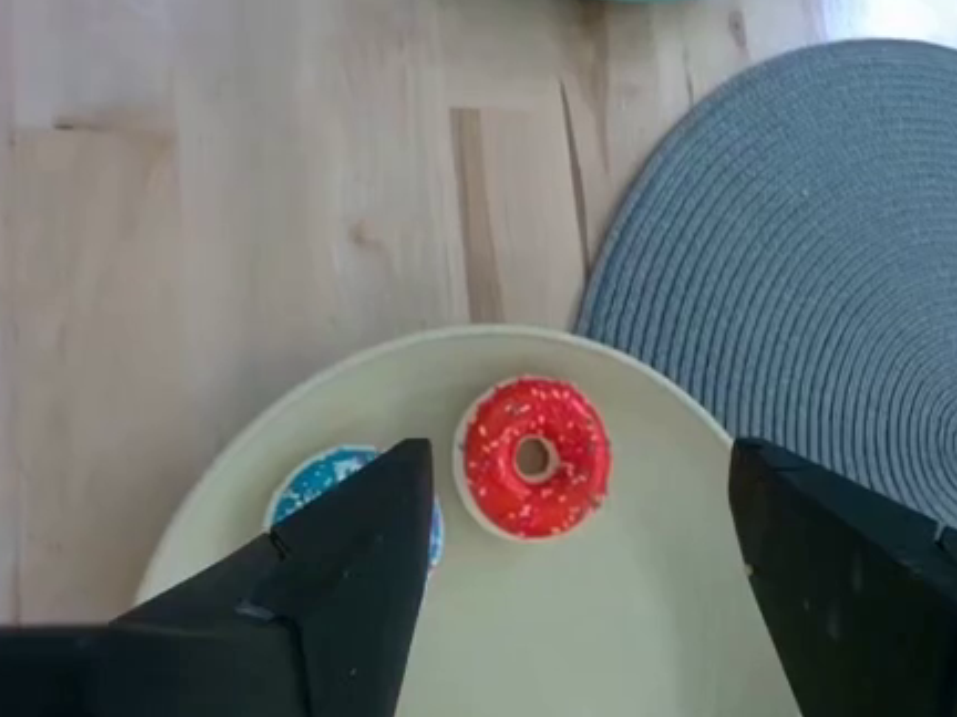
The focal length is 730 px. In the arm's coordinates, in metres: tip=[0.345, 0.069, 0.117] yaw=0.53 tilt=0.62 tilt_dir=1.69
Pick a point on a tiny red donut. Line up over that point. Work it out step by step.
Tiny red donut: at (534, 456)
Spot straight below the gripper: (461, 490)
Gap right in the picture ≈ 0.024 m
Gap up in the picture ≈ 0.011 m
Picture right, in the arm's axes = (cos(yaw), sin(yaw)) = (cos(0.53), sin(0.53)) = (0.863, 0.506)
Picture up, in the arm's axes = (-sin(yaw), cos(yaw)) = (-0.506, 0.863)
Move = gap right · picture right + gap up · picture up = 0.024 · (0.863, 0.506) + 0.011 · (-0.506, 0.863) = (0.015, 0.022) m
New position = tip + move = (0.345, 0.069) + (0.015, 0.022) = (0.360, 0.091) m
Length of the move = √(0.015² + 0.022²) = 0.027 m
Already lined up (within 0.02 m)? 0.027 ≥ 0.02, so no
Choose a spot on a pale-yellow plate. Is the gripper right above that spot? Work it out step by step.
Pale-yellow plate: at (557, 647)
Spot straight below the gripper: (461, 490)
Gap right in the picture ≈ 0.035 m
Gap up in the picture ≈ -0.051 m
Picture right, in the arm's axes = (cos(yaw), sin(yaw)) = (cos(0.53), sin(0.53)) = (0.863, 0.506)
Picture up, in the arm's axes = (-sin(yaw), cos(yaw)) = (-0.506, 0.863)
Move = gap right · picture right + gap up · picture up = 0.035 · (0.863, 0.506) + (-0.051) · (-0.506, 0.863) = (0.056, -0.026) m
New position = tip + move = (0.345, 0.069) + (0.056, -0.026) = (0.401, 0.043) m
Length of the move = √(0.056² + (-0.026)²) = 0.062 m
Lined up (within 0.02 m)? 0.062 ≥ 0.02, so no
